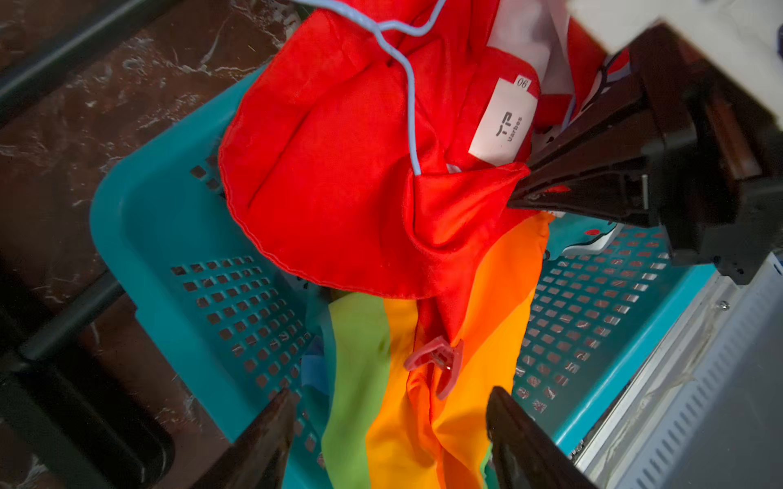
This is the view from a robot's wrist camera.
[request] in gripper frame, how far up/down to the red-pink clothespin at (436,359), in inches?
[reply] down: 1.4 in
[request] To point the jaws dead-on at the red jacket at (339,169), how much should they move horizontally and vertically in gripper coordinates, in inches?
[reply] left: 1.2 in; up: 2.0 in
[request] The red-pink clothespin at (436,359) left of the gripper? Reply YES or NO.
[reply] NO
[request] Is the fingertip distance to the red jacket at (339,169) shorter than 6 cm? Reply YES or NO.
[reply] NO
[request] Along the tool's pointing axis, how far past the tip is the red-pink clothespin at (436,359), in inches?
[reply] approximately 1.8 in
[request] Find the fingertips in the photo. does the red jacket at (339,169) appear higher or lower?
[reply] higher
